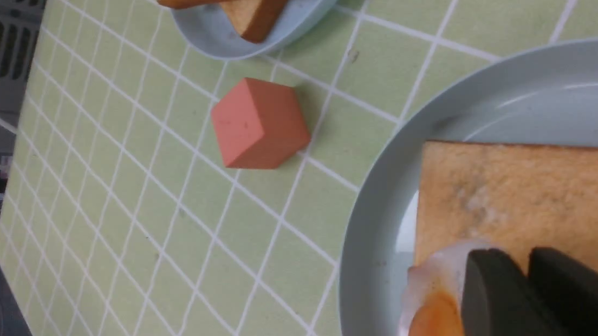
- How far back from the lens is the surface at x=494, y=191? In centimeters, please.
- 18.2 cm
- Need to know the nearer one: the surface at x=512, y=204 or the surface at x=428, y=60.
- the surface at x=512, y=204
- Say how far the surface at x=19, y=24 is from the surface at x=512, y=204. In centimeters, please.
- 60.1 cm
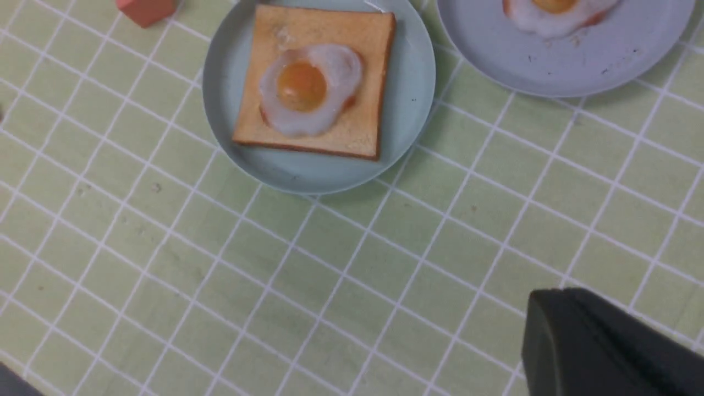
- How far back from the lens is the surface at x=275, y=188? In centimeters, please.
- 38.5 cm
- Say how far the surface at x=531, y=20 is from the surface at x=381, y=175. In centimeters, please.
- 16.5 cm
